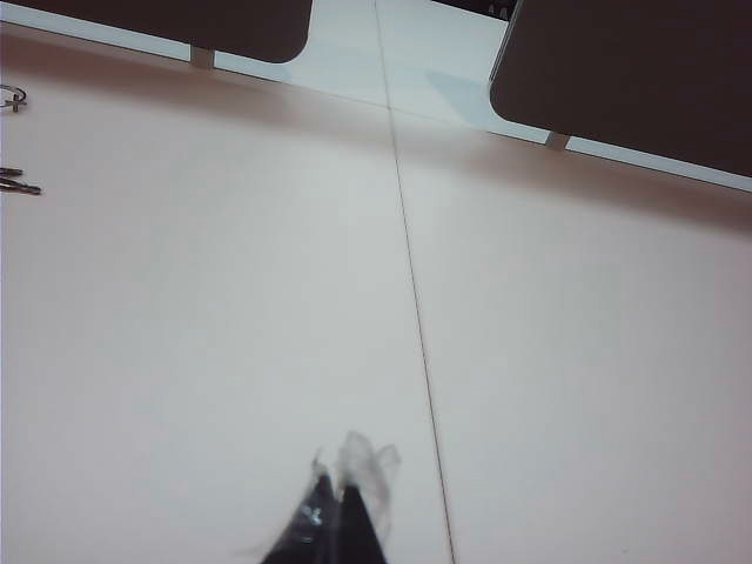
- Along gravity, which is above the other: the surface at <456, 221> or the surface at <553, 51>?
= surface at <553, 51>
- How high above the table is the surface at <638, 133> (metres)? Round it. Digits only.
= 0.04
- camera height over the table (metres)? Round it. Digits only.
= 0.20
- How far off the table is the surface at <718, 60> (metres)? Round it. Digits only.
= 0.13
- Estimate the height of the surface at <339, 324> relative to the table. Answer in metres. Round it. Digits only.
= 0.00
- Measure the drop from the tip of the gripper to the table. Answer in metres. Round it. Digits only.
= 0.12
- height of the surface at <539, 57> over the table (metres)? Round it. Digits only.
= 0.09
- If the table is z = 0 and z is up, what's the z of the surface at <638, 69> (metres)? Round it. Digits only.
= 0.10
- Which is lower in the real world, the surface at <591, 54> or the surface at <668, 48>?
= surface at <591, 54>
